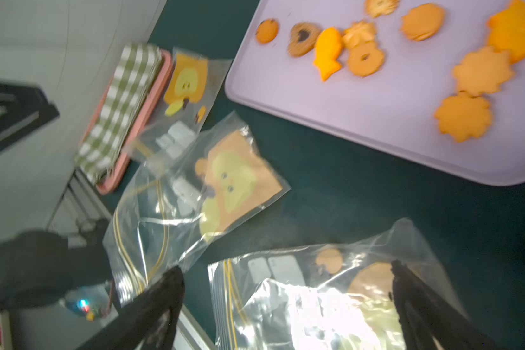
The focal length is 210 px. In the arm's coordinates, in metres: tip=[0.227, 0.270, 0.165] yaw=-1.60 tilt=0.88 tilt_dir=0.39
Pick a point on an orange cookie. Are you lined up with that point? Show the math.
Orange cookie: pixel (464, 115)
Going straight down, the gripper lands at: (351, 254)
Error right in the picture ≈ 0.114 m
Error up in the picture ≈ 0.116 m
Picture right, in the arm's axes = (cos(yaw), sin(yaw)) = (cos(-1.60), sin(-1.60)) = (-0.029, -1.000)
Picture up, in the arm's axes = (-sin(yaw), cos(yaw)) = (1.000, -0.029)
Move = error right * picture right + error up * picture up = 0.114 * (-0.029, -1.000) + 0.116 * (1.000, -0.029) = (0.113, -0.117) m
Goal = tip + move = (0.227, 0.270) + (0.113, -0.117) = (0.340, 0.153) m
Length of the move = sqrt(0.113^2 + (-0.117)^2) = 0.163 m
Lined up (within 0.02 m)? 0.163 >= 0.02, so no
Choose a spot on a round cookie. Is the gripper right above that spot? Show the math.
Round cookie: pixel (305, 32)
Going straight down, the gripper lands at: (351, 254)
Error right in the picture ≈ -0.039 m
Error up in the picture ≈ 0.280 m
Picture right, in the arm's axes = (cos(yaw), sin(yaw)) = (cos(-1.60), sin(-1.60)) = (-0.029, -1.000)
Picture up, in the arm's axes = (-sin(yaw), cos(yaw)) = (1.000, -0.029)
Move = error right * picture right + error up * picture up = -0.039 * (-0.029, -1.000) + 0.280 * (1.000, -0.029) = (0.281, 0.031) m
Goal = tip + move = (0.227, 0.270) + (0.281, 0.031) = (0.508, 0.301) m
Length of the move = sqrt(0.281^2 + 0.031^2) = 0.283 m
Lined up (within 0.02 m)? 0.283 >= 0.02, so no
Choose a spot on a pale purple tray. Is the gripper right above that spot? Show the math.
Pale purple tray: pixel (377, 110)
Going straight down, the gripper lands at: (351, 254)
Error right in the picture ≈ 0.042 m
Error up in the picture ≈ 0.144 m
Picture right, in the arm's axes = (cos(yaw), sin(yaw)) = (cos(-1.60), sin(-1.60)) = (-0.029, -1.000)
Picture up, in the arm's axes = (-sin(yaw), cos(yaw)) = (1.000, -0.029)
Move = error right * picture right + error up * picture up = 0.042 * (-0.029, -1.000) + 0.144 * (1.000, -0.029) = (0.143, -0.046) m
Goal = tip + move = (0.227, 0.270) + (0.143, -0.046) = (0.370, 0.224) m
Length of the move = sqrt(0.143^2 + (-0.046)^2) = 0.150 m
Lined up (within 0.02 m)? 0.150 >= 0.02, so no
